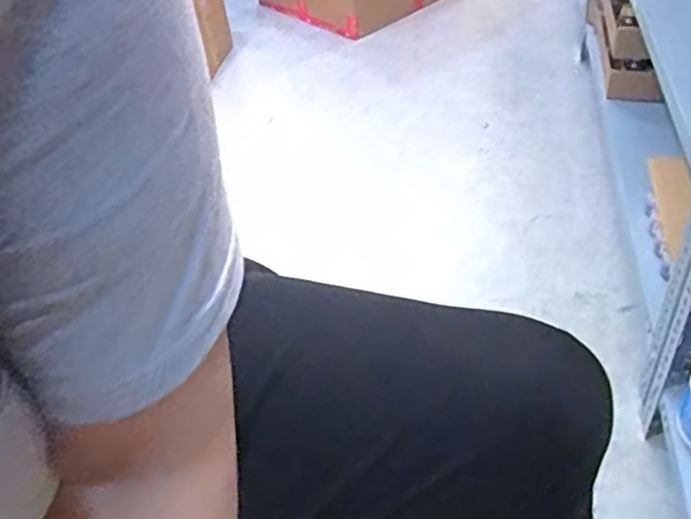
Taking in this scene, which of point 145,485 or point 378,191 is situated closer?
point 145,485

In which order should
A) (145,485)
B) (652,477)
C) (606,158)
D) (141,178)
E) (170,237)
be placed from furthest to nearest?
1. (606,158)
2. (652,477)
3. (145,485)
4. (170,237)
5. (141,178)

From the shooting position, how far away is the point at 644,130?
135.2 cm

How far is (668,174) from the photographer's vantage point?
1103 millimetres

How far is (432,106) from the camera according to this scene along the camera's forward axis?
180.7 cm

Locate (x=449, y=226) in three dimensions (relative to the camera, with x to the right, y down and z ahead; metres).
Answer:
(0.250, -0.080, 1.554)

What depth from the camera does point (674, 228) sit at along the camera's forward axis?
43.16 inches

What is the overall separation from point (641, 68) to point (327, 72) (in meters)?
0.871

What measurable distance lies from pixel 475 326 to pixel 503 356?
29 millimetres

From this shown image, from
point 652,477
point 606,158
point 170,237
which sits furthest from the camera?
point 606,158

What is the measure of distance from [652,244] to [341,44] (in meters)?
1.247

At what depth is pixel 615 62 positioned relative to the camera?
1406 mm

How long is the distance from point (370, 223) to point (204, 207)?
1.460 metres

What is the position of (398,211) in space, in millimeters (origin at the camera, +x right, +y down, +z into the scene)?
(136, -124, 1650)

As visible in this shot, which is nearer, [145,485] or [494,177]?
[145,485]

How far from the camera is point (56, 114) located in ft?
0.555

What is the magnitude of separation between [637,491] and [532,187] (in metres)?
0.735

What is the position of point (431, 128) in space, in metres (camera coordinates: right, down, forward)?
(0.226, -0.345, 1.687)

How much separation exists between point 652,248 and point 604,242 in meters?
0.176

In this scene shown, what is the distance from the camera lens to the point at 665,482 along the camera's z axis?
92.7 cm

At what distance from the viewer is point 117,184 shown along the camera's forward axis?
7.63 inches

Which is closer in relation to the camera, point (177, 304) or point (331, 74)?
point (177, 304)

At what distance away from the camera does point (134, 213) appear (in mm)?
205
